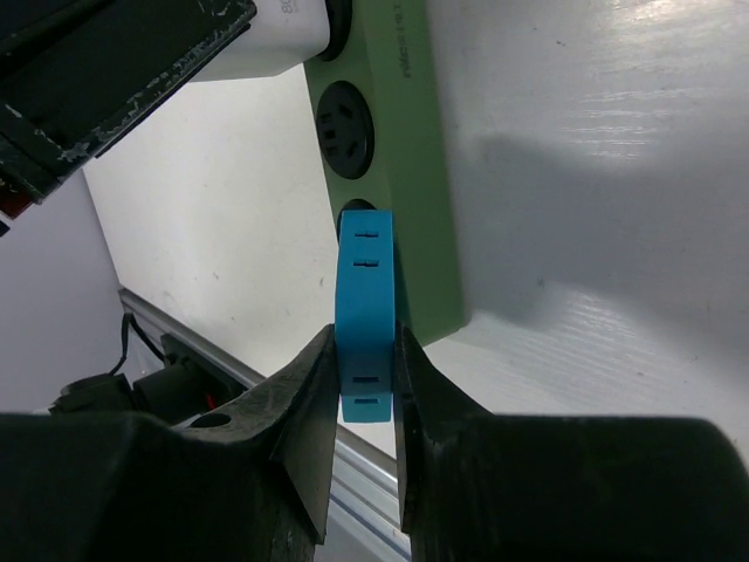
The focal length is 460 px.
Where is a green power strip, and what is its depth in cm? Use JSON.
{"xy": [386, 63], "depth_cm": 16.2}
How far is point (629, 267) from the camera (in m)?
0.146
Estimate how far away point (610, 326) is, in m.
0.157
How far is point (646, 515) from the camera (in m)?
0.030
